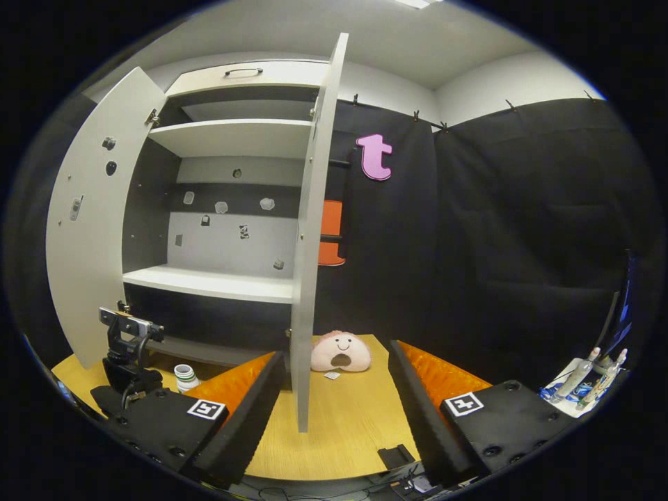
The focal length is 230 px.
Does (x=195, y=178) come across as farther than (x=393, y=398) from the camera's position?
Yes

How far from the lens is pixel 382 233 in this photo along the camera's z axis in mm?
1047

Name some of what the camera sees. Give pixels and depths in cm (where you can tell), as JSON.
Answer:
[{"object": "pink plush toy", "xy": [341, 353], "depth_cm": 68.4}, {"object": "bottle", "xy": [186, 377]}]

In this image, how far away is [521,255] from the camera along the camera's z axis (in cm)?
73.4

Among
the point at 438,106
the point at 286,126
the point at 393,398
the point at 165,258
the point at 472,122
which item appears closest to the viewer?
the point at 286,126

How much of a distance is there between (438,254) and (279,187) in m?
0.91

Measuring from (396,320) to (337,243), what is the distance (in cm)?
58.3

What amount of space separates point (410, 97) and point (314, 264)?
175.9 centimetres

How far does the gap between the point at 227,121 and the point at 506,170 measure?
1.16 meters

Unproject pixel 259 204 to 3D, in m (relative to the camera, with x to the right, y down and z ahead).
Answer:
(-0.259, -0.183, 0.724)

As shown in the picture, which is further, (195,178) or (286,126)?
(195,178)

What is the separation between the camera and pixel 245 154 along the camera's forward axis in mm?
671

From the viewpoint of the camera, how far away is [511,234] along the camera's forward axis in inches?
30.72

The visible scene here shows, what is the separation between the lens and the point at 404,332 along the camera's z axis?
1.13 metres

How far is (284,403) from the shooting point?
0.44m

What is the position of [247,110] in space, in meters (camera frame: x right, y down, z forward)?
(-0.292, -0.545, 0.569)

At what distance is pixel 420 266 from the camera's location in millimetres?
1115

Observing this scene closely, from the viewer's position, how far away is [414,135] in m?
1.06
